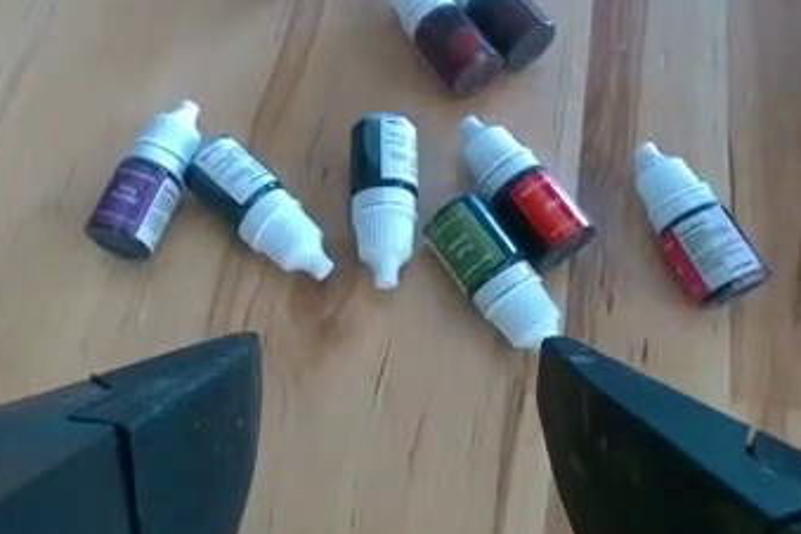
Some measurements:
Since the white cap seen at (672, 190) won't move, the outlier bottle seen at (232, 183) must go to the right in the image to meet it.
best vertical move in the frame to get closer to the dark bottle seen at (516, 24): up
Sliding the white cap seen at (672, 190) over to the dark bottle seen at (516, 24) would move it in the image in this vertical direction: up.
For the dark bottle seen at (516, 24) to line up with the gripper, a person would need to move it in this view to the left.
